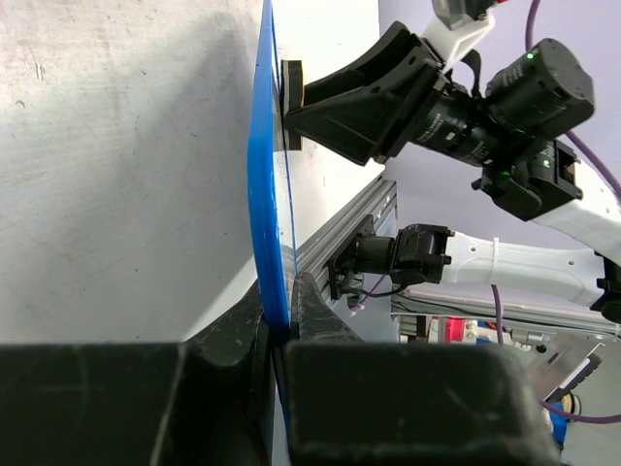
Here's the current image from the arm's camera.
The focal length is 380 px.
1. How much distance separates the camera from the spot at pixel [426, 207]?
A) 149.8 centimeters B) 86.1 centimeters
B) 86.1 centimeters
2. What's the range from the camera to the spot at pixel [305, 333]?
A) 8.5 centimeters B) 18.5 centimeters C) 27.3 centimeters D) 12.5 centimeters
A) 8.5 centimeters
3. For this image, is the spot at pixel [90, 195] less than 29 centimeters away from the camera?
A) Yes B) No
A) Yes
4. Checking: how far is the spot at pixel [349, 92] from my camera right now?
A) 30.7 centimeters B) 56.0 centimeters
A) 30.7 centimeters
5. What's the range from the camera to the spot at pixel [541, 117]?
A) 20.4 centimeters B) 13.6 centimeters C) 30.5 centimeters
C) 30.5 centimeters
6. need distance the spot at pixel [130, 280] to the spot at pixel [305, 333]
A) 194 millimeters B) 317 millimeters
A) 194 millimeters
